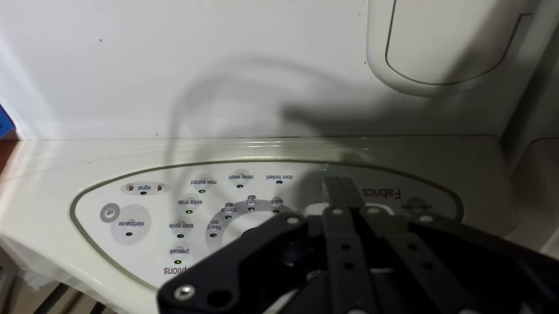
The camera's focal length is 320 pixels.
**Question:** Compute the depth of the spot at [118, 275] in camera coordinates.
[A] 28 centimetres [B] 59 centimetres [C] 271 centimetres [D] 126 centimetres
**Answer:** A

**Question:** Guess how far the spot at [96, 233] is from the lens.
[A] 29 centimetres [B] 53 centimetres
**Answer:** A

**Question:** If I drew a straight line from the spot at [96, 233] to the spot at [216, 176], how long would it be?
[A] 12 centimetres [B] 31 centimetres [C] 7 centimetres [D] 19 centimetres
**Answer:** A

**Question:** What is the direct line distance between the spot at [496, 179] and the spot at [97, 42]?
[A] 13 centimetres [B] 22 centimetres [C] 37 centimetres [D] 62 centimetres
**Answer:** C

